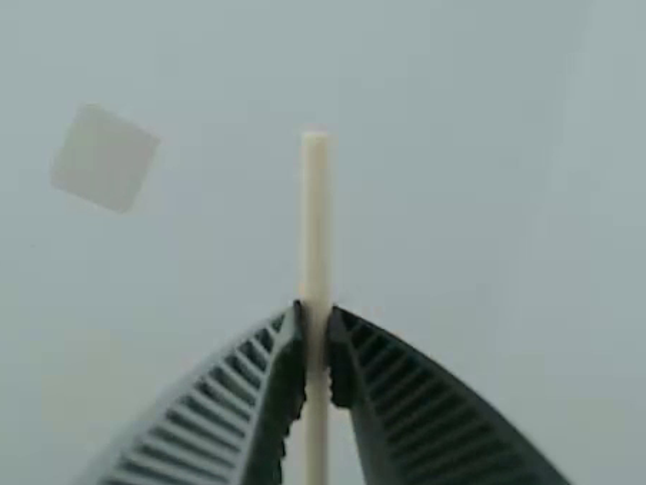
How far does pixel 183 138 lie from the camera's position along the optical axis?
0.459 meters

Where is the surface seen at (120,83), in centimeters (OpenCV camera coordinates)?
(-13.3, -10.5, 43.1)

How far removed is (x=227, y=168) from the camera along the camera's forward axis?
0.479m

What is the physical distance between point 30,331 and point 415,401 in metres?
0.376

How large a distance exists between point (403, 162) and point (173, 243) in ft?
0.672

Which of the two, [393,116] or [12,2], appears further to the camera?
[393,116]

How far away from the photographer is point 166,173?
1.498ft

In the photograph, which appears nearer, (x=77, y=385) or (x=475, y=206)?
(x=77, y=385)

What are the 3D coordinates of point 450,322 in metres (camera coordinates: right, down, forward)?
(0.120, 0.075, 0.602)

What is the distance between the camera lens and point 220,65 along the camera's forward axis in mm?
463

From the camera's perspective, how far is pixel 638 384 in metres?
0.600

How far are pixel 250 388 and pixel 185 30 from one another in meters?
0.391

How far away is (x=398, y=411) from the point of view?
0.100 m

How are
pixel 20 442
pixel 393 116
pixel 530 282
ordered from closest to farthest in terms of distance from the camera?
pixel 20 442 → pixel 393 116 → pixel 530 282

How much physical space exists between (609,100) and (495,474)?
58.1 cm

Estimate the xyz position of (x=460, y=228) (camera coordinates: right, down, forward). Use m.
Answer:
(0.127, -0.013, 0.590)

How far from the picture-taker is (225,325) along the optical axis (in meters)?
0.499

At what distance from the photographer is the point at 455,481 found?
8.6 centimetres

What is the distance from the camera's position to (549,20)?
579mm

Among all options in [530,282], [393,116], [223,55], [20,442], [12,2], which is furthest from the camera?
[530,282]

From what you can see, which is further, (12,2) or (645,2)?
(645,2)

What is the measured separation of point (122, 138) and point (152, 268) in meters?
0.092

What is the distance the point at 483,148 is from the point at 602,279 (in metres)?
0.167
